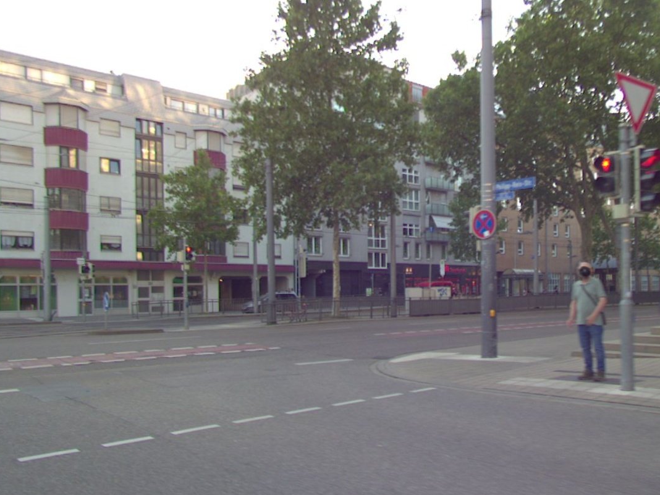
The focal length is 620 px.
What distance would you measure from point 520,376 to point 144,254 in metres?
44.3

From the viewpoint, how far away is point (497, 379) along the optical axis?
31.8ft

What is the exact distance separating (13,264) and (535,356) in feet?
126

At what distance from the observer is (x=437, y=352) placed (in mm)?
15705

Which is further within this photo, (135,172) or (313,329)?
(135,172)

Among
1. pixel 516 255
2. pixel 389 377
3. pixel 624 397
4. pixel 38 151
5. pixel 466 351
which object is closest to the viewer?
pixel 624 397

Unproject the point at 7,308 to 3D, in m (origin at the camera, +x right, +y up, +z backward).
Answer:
(-21.09, -3.98, -43.15)

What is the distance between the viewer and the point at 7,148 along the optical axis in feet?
144

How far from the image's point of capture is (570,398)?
7746mm

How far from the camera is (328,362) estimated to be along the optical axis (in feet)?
46.2

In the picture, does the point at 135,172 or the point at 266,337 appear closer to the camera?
the point at 266,337

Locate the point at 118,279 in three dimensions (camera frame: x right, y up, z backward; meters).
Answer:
(-15.44, -2.37, -47.57)

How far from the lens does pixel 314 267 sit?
2281 inches

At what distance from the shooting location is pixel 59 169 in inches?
1771

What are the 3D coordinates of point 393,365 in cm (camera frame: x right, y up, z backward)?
(136, -244, -1290)

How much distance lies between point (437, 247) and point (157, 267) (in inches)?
1258

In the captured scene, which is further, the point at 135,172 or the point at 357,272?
the point at 357,272

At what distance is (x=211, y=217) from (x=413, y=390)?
29890 millimetres

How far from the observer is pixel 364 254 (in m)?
61.7

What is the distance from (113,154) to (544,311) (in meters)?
32.7

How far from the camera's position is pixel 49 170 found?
44930 mm

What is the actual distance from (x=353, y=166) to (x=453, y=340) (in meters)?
11.1

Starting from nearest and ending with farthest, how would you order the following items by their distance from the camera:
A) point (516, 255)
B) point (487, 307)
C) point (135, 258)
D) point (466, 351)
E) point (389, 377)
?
point (389, 377), point (466, 351), point (487, 307), point (135, 258), point (516, 255)
